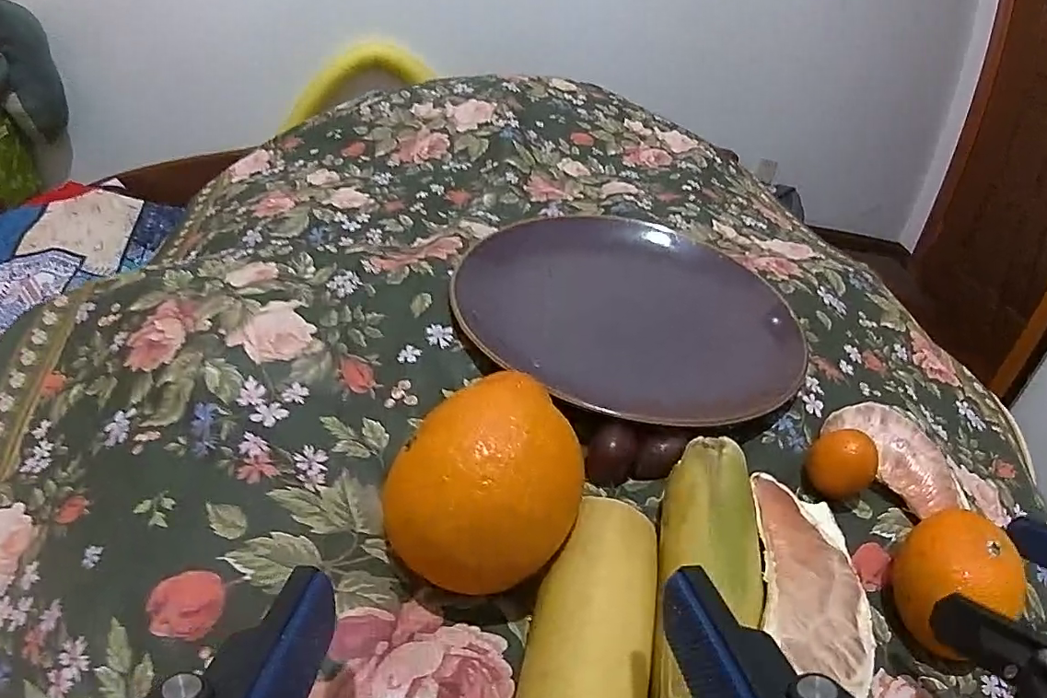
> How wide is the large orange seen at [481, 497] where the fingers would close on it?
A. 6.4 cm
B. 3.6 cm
A.
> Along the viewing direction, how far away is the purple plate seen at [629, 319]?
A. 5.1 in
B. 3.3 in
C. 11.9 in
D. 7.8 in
C.
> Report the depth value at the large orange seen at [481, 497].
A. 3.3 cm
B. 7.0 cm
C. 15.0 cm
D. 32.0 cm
C.
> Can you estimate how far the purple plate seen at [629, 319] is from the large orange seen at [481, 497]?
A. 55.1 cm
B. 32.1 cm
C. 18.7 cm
C.
